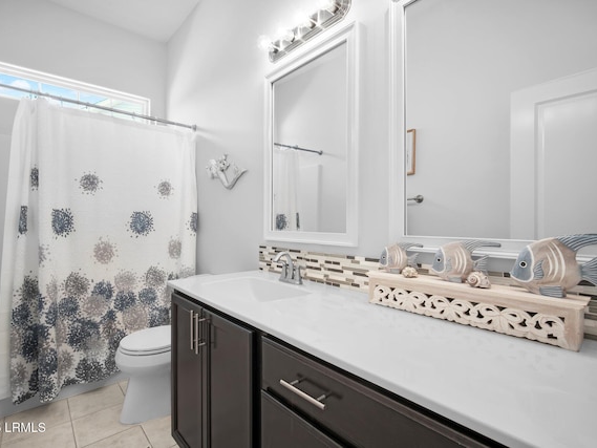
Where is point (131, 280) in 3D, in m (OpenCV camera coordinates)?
(-1.22, 0.41, 2.20)

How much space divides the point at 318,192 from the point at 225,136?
103 centimetres

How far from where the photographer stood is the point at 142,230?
224cm

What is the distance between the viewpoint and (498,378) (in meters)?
0.57

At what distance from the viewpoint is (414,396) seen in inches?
20.7

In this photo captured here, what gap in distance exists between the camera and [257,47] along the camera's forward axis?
6.32ft

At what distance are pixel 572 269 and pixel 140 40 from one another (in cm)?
372

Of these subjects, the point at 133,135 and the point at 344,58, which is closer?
the point at 344,58

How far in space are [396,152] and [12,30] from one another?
3.13m

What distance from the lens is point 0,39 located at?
2308mm

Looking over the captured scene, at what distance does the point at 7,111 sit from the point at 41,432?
90.1 inches

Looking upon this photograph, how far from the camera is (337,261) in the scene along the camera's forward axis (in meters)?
1.42

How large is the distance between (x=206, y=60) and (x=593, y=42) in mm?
2411

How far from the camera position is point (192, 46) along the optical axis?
2652mm

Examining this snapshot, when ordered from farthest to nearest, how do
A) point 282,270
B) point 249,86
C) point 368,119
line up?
point 249,86 > point 282,270 > point 368,119

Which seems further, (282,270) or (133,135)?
(133,135)

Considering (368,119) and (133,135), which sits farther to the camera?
(133,135)

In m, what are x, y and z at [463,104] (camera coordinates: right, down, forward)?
(0.57, -0.42, 1.05)

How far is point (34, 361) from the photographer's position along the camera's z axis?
1.89 meters

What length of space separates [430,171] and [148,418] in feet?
6.72

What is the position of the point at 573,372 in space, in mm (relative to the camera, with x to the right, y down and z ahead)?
(541, 293, 594)

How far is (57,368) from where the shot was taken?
6.16 feet

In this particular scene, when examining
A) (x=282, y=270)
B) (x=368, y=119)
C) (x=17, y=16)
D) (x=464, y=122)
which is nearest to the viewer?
(x=464, y=122)
